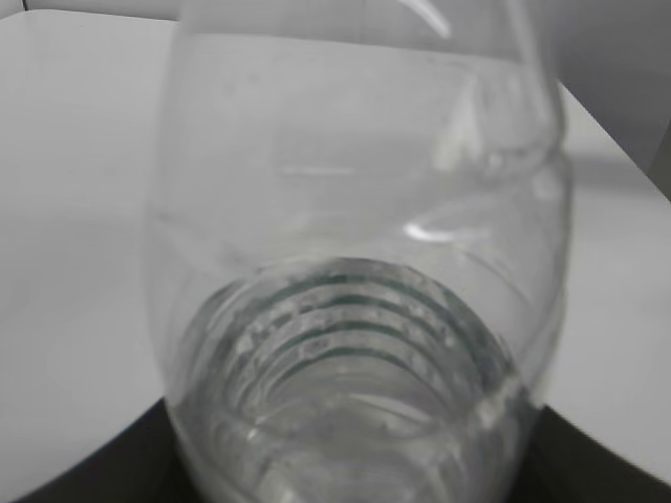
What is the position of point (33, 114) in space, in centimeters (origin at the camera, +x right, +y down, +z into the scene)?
(-19.9, -7.9, 34.2)

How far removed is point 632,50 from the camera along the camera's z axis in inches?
22.08

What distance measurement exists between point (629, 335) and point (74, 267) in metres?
0.229

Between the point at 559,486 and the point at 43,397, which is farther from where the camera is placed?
the point at 43,397

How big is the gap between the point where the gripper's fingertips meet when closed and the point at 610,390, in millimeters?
118

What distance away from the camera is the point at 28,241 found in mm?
231

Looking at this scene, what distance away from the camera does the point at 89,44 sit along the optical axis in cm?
47.3

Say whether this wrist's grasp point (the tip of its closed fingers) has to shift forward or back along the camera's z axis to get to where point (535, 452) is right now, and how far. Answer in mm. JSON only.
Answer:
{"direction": "back", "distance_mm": 44}

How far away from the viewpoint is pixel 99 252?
0.749 feet

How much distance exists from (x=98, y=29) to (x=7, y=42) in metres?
0.083

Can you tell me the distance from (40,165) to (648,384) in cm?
30.9

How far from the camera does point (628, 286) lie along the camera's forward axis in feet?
0.774

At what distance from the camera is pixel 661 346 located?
0.676 ft

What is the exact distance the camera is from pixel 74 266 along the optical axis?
0.218 m

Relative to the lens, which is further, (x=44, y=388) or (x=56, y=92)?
(x=56, y=92)

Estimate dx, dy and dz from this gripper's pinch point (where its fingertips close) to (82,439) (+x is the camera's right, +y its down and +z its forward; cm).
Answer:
(-7.7, 2.5, 3.2)

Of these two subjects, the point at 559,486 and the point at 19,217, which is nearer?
the point at 559,486

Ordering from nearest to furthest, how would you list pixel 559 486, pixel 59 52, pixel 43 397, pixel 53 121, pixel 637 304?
pixel 559 486 < pixel 43 397 < pixel 637 304 < pixel 53 121 < pixel 59 52

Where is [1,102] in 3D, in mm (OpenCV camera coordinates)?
(-227, -90, 354)

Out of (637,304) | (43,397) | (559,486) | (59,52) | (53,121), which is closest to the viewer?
(559,486)

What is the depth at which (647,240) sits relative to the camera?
0.267 meters

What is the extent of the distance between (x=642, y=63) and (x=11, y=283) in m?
0.621

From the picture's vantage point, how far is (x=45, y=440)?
151 mm

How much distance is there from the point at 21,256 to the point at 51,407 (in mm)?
88

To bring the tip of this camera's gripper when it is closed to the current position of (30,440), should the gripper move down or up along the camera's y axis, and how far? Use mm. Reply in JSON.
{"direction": "down", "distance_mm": 24}

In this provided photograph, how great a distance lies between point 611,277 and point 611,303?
0.020 metres

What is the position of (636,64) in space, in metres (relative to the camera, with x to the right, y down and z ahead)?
(0.329, -0.186, 0.568)
